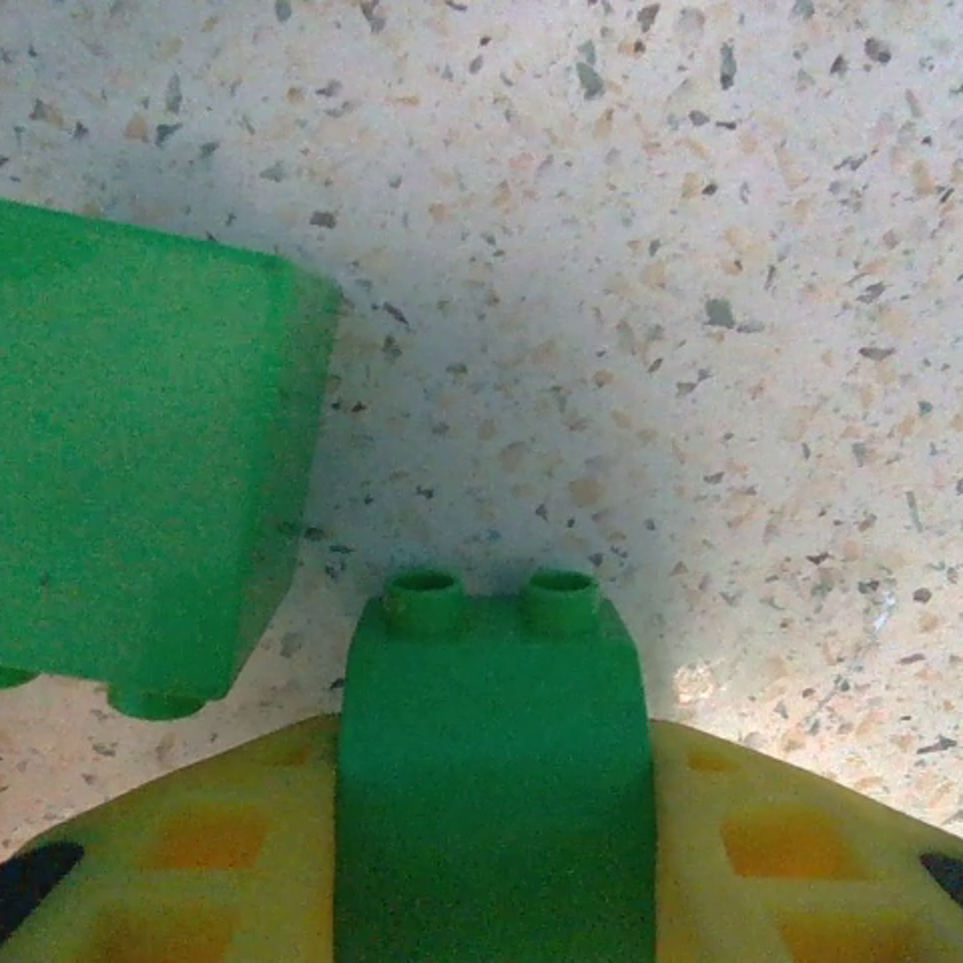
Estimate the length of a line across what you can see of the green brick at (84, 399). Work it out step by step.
True span ≈ 3.8 cm
Endpoints: (38, 670), (114, 225)
Span in the image = √((114 - 38)² + (670 - 225)²) = 451 px
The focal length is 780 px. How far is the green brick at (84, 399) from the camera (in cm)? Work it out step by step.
Depth = focal length × true span / span in the image = 780 × 3.8 / 451 = 6.6 cm
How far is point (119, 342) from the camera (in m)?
0.06
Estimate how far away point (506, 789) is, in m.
0.07
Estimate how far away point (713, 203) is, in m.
0.09
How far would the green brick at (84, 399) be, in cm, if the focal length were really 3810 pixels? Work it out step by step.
Depth = focal length × true span / span in the image = 3810 × 3.8 / 451 = 32.1 cm
